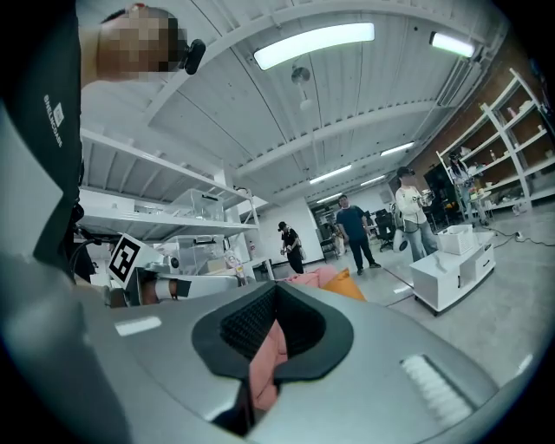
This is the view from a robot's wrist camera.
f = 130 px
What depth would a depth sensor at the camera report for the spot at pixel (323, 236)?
5.08m.
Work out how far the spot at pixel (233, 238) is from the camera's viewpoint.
I'd estimate 1.92m.
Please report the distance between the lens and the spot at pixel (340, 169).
The spot at pixel (340, 169) sits about 3.14m away.
